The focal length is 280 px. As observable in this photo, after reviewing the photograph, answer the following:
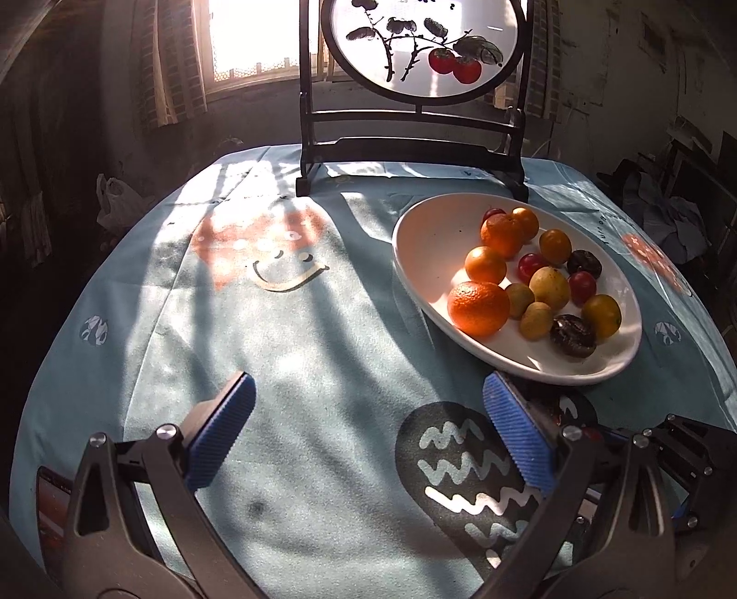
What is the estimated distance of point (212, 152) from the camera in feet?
3.01

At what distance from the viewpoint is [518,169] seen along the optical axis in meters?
0.38

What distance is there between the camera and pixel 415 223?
0.27 m

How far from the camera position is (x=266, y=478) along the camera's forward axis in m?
0.13

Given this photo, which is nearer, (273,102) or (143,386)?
(143,386)

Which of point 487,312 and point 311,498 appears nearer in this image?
point 311,498

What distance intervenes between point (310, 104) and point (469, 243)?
1.006 ft

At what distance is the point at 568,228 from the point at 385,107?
84.1 cm

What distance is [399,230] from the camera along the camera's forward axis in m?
0.24

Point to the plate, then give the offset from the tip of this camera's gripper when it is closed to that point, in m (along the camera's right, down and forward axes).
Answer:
(429, 231), offset (0.062, -0.098, 0.152)

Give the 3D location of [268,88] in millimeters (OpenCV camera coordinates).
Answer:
(-365, -741, 787)

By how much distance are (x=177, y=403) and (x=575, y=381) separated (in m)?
0.26

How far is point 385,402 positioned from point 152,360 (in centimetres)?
18.3

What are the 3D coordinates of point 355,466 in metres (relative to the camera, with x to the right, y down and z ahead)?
(-0.007, 0.097, 0.136)

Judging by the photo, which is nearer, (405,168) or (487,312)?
(487,312)

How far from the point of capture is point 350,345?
0.20m

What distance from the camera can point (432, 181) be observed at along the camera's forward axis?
405mm

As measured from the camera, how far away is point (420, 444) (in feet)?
0.49
